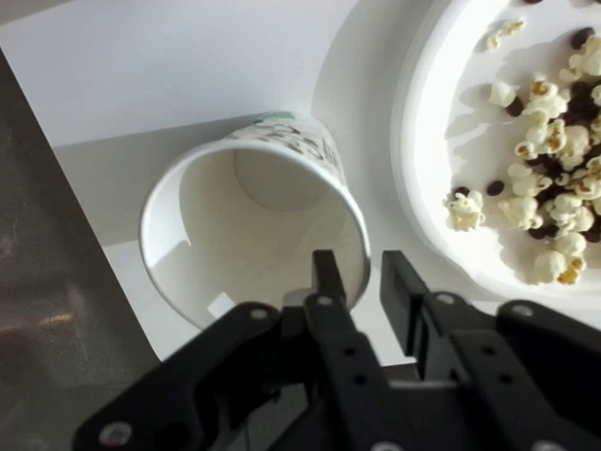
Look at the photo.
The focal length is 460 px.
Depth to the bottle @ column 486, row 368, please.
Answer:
not in the image
0.05 meters — is the surface at column 518, row 304 closer than that to the camera?
Answer:
no
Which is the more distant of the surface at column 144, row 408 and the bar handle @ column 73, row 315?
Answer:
can't see any bar handle
Estimate how far the white plate @ column 424, row 145 lies from the surface at column 422, row 201 in the physical scene.
Answer:
approximately 0.030 meters
